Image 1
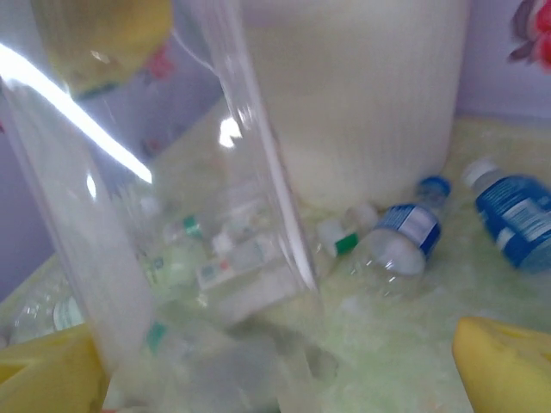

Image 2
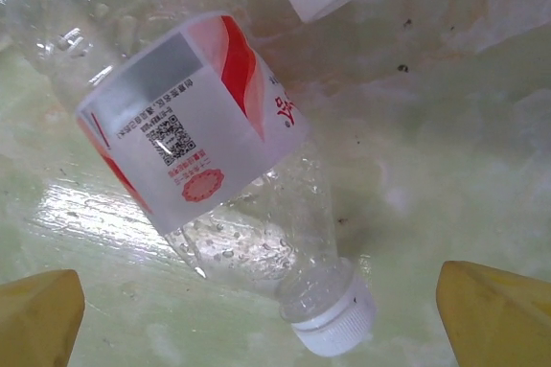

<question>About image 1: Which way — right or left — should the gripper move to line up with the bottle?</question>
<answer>right</answer>
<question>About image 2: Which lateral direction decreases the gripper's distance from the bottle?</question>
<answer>left</answer>
